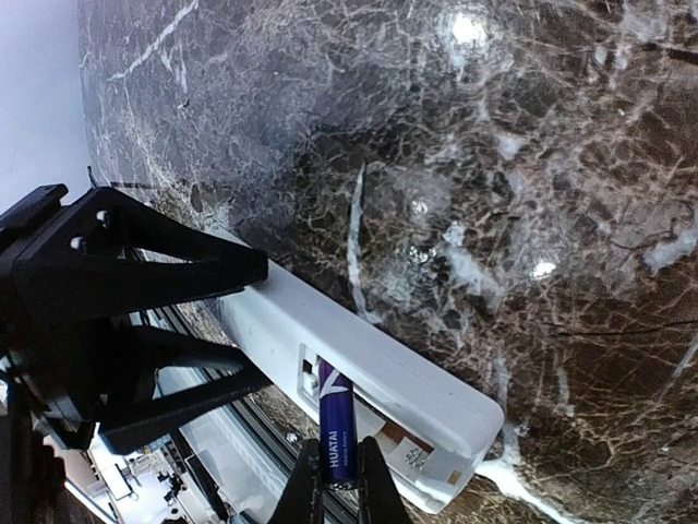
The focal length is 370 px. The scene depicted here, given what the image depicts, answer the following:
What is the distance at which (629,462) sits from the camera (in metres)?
0.062

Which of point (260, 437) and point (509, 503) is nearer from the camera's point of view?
point (509, 503)

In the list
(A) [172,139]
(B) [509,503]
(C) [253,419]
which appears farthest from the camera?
(C) [253,419]

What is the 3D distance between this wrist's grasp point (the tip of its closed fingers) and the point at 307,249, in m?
0.067

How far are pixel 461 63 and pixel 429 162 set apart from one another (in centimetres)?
2.4

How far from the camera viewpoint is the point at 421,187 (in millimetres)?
86

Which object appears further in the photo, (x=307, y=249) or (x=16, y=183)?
(x=16, y=183)

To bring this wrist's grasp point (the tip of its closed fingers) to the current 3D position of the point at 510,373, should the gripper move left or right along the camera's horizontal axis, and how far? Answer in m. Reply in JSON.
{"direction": "right", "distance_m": 0.042}

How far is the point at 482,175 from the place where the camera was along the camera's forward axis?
0.073 metres

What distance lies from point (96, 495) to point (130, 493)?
371 mm

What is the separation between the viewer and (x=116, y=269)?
94 mm

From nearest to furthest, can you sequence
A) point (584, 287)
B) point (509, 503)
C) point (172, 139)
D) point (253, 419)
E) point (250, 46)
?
point (584, 287), point (509, 503), point (250, 46), point (172, 139), point (253, 419)

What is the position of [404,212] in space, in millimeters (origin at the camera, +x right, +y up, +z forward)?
(16, 13, 92)

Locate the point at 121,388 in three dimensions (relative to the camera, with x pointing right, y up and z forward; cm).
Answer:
(-9.1, -5.2, 13.2)

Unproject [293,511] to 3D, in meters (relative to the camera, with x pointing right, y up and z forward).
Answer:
(-0.009, -0.048, 0.060)

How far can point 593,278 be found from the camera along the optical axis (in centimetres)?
6.1

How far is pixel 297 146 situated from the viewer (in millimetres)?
115

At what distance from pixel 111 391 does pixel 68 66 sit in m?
0.597

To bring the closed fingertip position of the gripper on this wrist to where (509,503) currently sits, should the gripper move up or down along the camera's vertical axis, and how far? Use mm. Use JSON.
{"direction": "down", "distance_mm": 25}

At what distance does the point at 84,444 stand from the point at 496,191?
0.592 ft

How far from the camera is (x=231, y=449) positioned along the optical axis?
0.338 meters

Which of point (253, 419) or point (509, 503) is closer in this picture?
point (509, 503)

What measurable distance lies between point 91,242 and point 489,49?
0.132 metres

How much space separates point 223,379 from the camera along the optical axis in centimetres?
14.1

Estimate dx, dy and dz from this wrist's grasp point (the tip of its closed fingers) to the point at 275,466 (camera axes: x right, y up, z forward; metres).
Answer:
(-0.049, -0.104, 0.161)

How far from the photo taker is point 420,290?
0.097m

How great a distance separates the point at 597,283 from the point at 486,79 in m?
0.046
